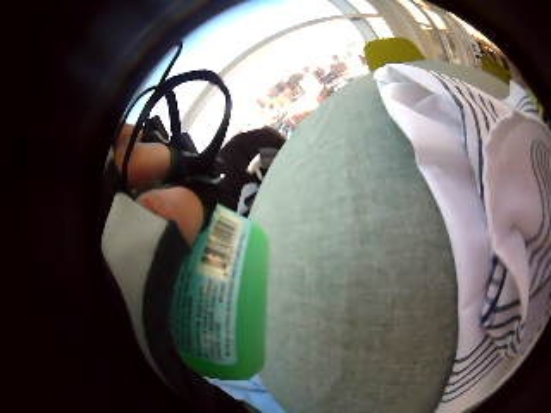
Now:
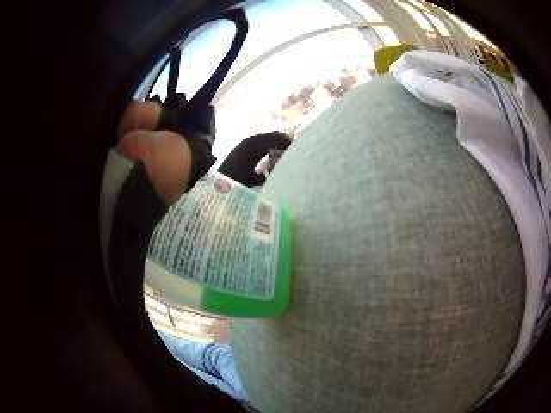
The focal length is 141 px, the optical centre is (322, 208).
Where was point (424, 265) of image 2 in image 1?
[376, 259]
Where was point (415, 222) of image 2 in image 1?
[372, 230]
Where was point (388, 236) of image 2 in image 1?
[354, 238]
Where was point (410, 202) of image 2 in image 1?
[370, 215]
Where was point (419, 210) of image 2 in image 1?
[376, 222]
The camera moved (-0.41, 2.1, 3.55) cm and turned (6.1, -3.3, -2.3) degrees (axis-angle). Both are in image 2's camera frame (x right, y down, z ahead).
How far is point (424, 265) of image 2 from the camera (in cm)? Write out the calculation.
In image 1: (376, 259)
Lens distortion: too large to triangulate
Depth by eye ≈ 4.8 cm
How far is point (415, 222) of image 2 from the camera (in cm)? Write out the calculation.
In image 1: (372, 230)
Lens distortion: too large to triangulate
Depth by eye ≈ 5.9 cm
